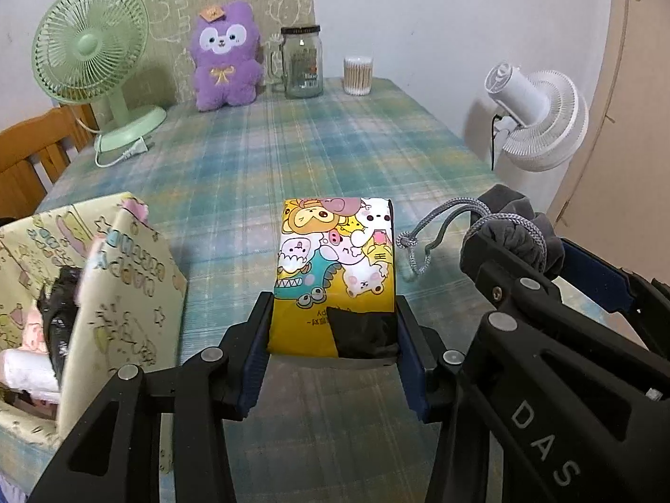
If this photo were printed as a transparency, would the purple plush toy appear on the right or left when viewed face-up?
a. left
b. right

a. left

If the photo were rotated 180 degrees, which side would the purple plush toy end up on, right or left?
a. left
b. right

b. right

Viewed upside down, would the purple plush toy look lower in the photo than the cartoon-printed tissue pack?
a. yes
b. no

a. yes

